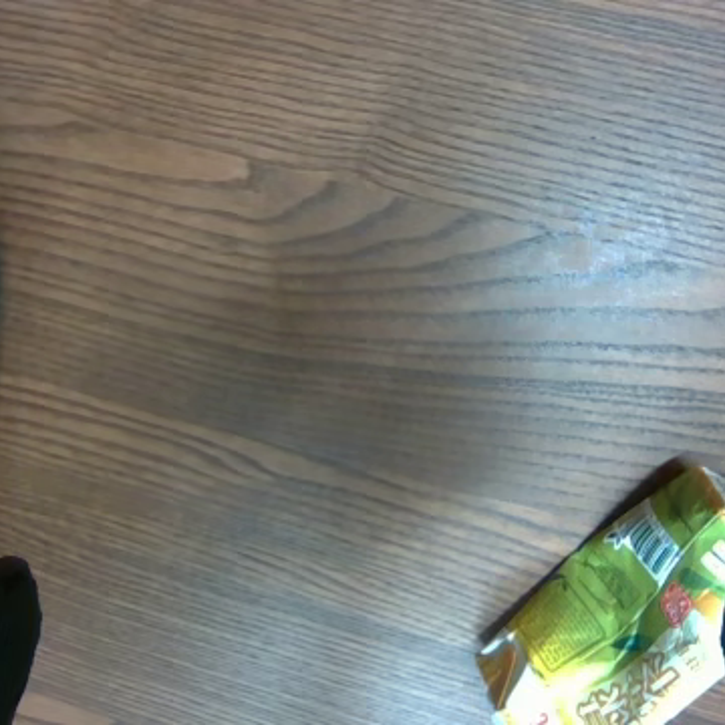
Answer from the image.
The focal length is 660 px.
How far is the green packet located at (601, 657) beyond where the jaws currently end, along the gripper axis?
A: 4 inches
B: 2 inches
A
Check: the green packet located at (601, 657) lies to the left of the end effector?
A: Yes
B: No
B
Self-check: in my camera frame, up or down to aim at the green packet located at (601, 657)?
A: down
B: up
A
